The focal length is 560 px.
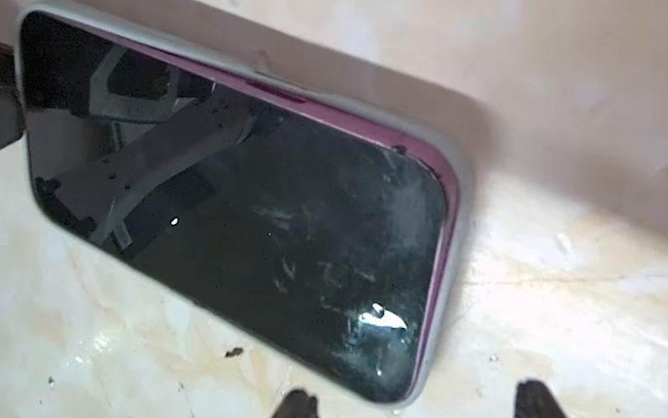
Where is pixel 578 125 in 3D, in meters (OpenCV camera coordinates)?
(0.055, -0.018, 0.119)

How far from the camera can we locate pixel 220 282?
0.579 ft

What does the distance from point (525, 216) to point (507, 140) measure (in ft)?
0.06

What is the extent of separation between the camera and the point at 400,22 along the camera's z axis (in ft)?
0.44

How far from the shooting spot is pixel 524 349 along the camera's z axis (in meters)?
0.14

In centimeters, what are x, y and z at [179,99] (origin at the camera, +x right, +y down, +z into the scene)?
(-4.2, -2.9, 16.0)

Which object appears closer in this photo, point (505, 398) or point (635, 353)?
point (635, 353)

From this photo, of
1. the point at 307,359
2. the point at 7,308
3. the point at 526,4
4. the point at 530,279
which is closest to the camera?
the point at 526,4

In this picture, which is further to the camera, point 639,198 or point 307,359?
point 307,359

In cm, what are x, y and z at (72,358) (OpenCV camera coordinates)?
(-9.7, 5.0, 24.5)

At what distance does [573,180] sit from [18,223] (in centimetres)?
20.9

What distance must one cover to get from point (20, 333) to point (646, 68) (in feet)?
0.83

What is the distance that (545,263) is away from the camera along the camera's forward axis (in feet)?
0.44

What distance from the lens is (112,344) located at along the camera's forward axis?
0.755ft

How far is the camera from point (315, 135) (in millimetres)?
139

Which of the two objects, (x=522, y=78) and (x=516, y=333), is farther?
(x=516, y=333)

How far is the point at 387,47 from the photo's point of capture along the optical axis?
13.7cm

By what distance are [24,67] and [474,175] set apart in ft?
0.47

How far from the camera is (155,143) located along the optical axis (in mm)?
171

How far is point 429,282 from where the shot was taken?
0.451ft

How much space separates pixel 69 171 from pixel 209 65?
7.0 cm

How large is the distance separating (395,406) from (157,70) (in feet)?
0.35

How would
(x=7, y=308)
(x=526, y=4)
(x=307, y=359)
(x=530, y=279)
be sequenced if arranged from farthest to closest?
(x=7, y=308), (x=307, y=359), (x=530, y=279), (x=526, y=4)
